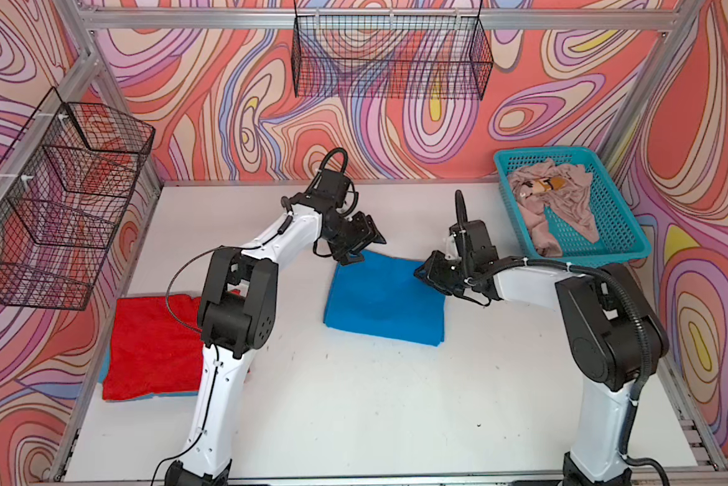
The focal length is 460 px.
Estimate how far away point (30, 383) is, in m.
0.78
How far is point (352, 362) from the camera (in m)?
0.92
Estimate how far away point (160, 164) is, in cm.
123.4
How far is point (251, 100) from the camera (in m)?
1.09
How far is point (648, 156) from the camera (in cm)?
106.8
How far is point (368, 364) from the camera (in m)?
0.92
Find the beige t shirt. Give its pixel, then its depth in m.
(565, 189), 1.177 m
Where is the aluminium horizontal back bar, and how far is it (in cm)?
(91, 19), 90.7 cm
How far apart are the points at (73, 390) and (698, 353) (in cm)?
125.0
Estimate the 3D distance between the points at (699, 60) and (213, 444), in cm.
111.8
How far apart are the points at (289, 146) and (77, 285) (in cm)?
65.6
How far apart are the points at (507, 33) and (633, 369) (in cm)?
73.9
